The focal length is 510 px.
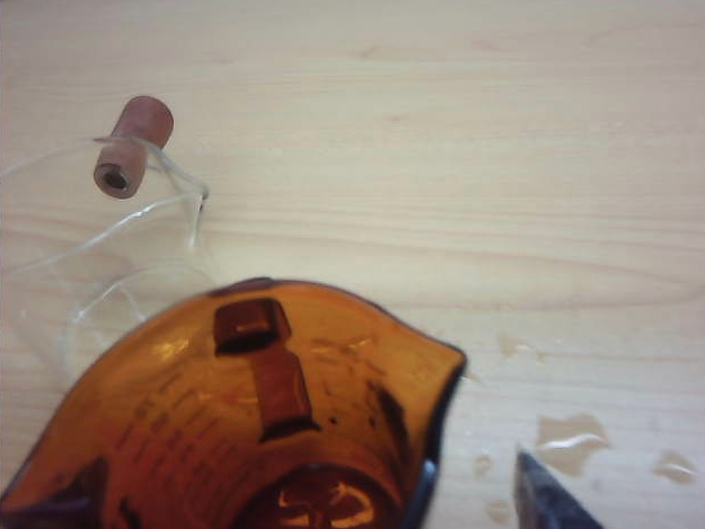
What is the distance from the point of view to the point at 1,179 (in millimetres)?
264

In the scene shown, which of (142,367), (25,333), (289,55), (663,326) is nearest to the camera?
(142,367)

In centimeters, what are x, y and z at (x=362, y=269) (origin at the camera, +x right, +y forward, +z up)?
(0.4, 18.0, -0.2)

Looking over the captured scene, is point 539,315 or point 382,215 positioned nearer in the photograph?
point 539,315

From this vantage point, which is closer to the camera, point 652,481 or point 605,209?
point 652,481

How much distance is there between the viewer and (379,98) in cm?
26.7

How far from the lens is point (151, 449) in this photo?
0.297 feet

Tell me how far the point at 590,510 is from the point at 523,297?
64 mm

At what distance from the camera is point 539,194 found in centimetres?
19.4

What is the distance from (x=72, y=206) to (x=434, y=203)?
0.163 m

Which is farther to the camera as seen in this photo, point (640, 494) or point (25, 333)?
point (25, 333)

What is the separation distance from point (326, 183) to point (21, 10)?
471mm

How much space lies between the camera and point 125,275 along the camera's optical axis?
0.196 metres

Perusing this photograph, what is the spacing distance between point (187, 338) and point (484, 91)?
21.4 centimetres

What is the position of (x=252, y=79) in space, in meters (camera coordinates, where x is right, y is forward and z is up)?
(-0.060, 0.308, 0.110)

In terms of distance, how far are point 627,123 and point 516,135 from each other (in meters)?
0.047

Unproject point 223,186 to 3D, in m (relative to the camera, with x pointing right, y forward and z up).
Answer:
(-0.057, 0.230, 0.035)

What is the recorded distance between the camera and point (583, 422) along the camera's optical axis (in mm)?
129

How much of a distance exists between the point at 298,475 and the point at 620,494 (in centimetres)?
7.5

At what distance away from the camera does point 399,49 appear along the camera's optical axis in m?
0.308

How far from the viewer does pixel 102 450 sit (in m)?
0.081

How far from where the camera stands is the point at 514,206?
0.191 metres

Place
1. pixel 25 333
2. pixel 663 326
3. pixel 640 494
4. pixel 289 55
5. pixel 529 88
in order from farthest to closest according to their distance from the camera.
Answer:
pixel 289 55, pixel 529 88, pixel 25 333, pixel 663 326, pixel 640 494
